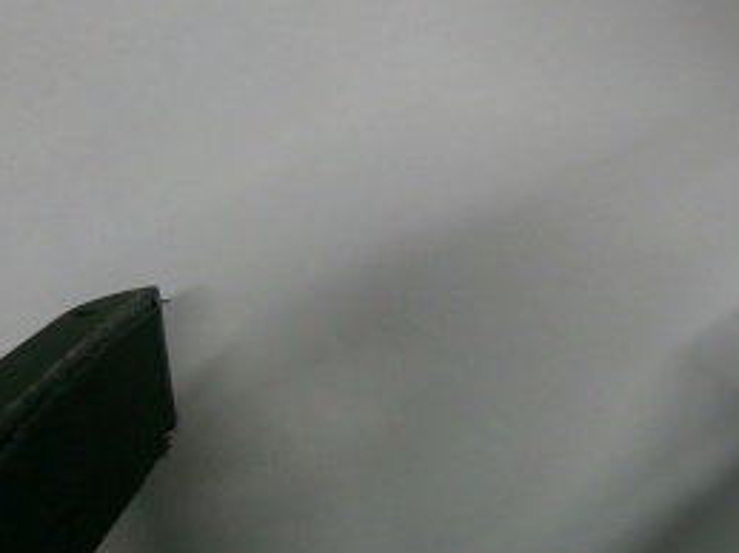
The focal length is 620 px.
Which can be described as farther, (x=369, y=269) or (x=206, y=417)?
(x=369, y=269)

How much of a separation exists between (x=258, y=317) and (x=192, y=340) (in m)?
0.013

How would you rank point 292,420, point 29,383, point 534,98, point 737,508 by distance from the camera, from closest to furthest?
point 29,383
point 737,508
point 292,420
point 534,98

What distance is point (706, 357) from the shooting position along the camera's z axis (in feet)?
0.371

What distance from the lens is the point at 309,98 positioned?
0.138 meters

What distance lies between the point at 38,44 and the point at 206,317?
0.265 feet

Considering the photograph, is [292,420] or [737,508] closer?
[737,508]

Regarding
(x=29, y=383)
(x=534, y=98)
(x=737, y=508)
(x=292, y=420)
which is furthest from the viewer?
(x=534, y=98)

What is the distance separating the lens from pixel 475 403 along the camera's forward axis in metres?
0.112

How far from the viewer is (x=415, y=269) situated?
0.400ft

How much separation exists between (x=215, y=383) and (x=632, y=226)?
0.282 feet

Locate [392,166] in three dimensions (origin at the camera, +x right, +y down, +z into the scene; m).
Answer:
(0.005, -0.023, 0.130)

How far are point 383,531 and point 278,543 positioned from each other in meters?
0.018

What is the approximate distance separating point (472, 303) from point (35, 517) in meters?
0.079

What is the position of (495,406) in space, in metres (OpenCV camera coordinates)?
(0.023, 0.024, 0.112)

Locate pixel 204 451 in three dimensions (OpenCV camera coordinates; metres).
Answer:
(-0.024, 0.026, 0.095)

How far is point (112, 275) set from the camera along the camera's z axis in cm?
12.4

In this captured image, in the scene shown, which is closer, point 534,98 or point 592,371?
point 592,371

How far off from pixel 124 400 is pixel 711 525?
0.097m

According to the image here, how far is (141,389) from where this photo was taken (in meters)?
0.082

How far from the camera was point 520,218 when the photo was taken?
0.125 metres

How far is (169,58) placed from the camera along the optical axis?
0.144 meters

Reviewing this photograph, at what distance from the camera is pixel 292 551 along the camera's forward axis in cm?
10.5
